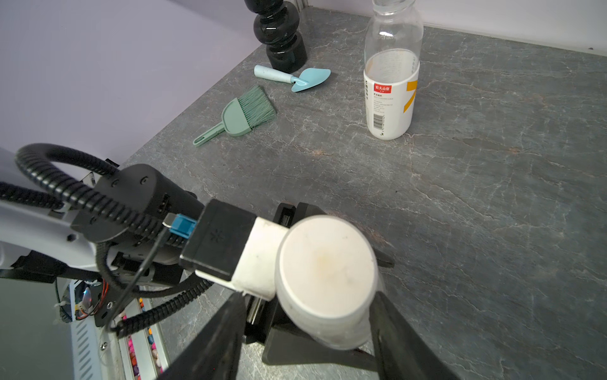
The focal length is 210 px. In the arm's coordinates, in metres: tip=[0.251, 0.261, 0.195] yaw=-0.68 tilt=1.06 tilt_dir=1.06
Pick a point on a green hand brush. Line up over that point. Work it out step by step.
Green hand brush: at (249, 110)
Spot straight below the gripper: (306, 306)
Gap right in the picture ≈ -0.183 m
Gap up in the picture ≈ 0.376 m
Picture right, in the arm's axes = (cos(yaw), sin(yaw)) = (cos(-0.68), sin(-0.68)) = (0.778, -0.629)
Picture up, in the arm's axes = (-sin(yaw), cos(yaw)) = (0.629, 0.778)
Move = gap right × picture right + gap up × picture up = -0.183 × (0.778, -0.629) + 0.376 × (0.629, 0.778) = (0.094, 0.408) m
Target = tip + move = (0.251, 0.261) + (0.094, 0.408) = (0.345, 0.669) m
Length of the move = √(0.094² + 0.408²) = 0.419 m
Already lined up (within 0.02 m)? 0.419 ≥ 0.02, so no
